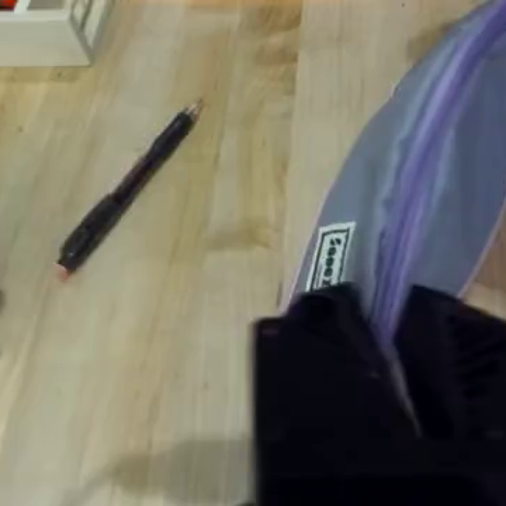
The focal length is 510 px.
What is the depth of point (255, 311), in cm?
28.2
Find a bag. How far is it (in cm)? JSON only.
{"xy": [423, 183], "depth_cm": 19.2}
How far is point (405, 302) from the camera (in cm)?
18.4
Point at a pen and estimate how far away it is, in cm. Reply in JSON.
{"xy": [128, 190], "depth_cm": 32.1}
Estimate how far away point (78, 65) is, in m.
0.382
